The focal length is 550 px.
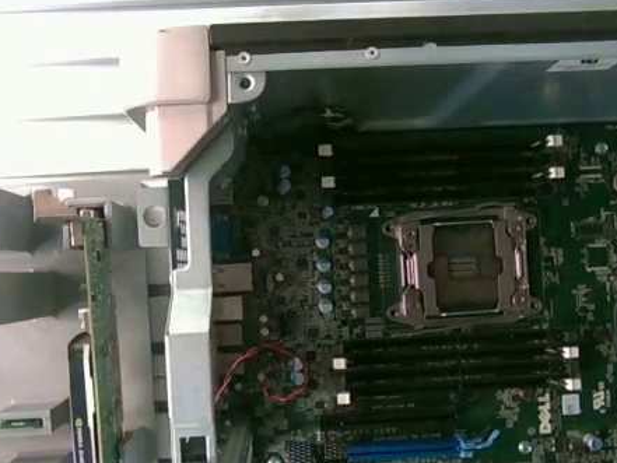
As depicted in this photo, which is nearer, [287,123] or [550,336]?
[287,123]

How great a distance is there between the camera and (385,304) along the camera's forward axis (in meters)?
0.360

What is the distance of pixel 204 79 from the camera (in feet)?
0.698

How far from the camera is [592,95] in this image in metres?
0.314

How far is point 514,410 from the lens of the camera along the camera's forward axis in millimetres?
359

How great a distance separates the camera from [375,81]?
0.270m

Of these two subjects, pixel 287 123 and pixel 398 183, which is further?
pixel 398 183

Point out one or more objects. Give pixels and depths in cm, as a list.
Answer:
- CPU socket (465, 265): 36.1 cm
- green card (97, 321): 29.7 cm

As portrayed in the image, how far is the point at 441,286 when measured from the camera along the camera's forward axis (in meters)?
0.359

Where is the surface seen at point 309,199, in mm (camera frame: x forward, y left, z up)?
(361, -1, 21)

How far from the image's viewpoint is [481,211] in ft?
1.197

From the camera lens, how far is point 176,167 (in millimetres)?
217

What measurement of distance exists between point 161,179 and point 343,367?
173mm

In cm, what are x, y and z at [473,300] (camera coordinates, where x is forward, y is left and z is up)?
(35.9, -10.7, -4.5)

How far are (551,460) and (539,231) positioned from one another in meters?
0.151

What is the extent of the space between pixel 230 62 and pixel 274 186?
0.493 feet

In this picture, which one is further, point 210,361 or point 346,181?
point 346,181

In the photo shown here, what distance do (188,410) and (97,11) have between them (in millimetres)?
304
